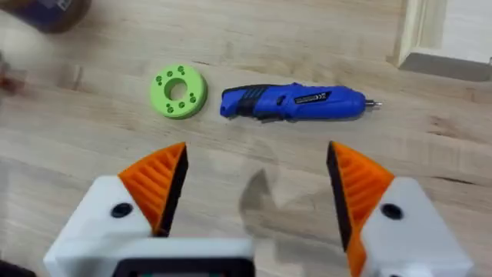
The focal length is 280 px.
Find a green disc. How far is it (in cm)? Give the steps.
Location: (178, 108)
Endpoints: (160, 111), (198, 72)
Span in the image = sqrt((198 - 160)^2 + (111 - 72)^2) = 54 px
Real span: about 8.5 cm
Depth = focal length * real span / span in the image = 280 * 8.5 / 54 = 44.1 cm
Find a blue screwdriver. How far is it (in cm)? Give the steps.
Location: (265, 102)
Endpoints: (221, 101), (377, 101)
Span in the image = 377 - 221 = 156 px
Real span: about 22.7 cm
Depth = focal length * real span / span in the image = 280 * 22.7 / 156 = 40.7 cm
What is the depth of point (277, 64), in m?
0.447
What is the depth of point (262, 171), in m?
0.415
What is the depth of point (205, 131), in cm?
44.0
